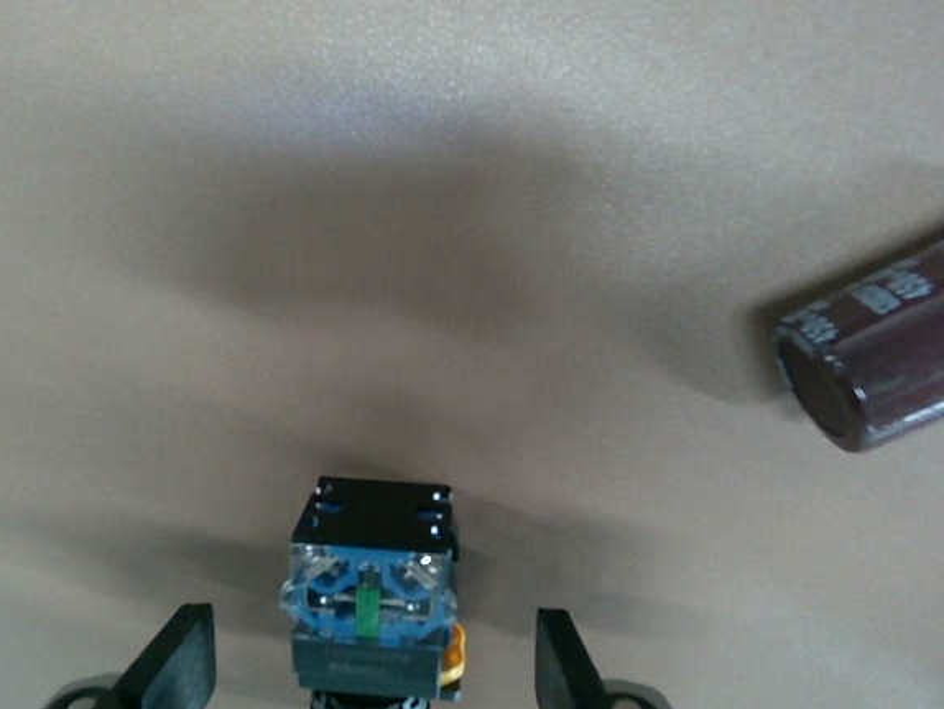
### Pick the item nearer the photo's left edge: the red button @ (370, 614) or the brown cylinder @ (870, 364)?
The red button.

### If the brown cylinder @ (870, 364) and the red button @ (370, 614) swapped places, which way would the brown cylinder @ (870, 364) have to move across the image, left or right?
Left.

